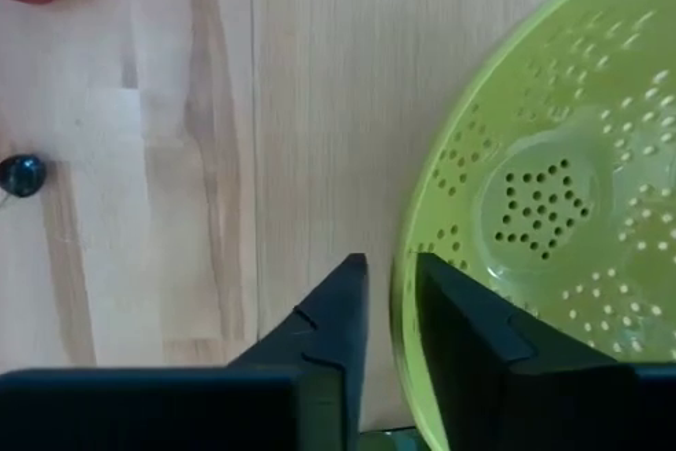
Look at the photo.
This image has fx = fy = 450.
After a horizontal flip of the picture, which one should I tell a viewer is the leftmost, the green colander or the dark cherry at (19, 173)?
the green colander
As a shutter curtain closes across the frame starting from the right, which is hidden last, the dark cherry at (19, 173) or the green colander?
the dark cherry
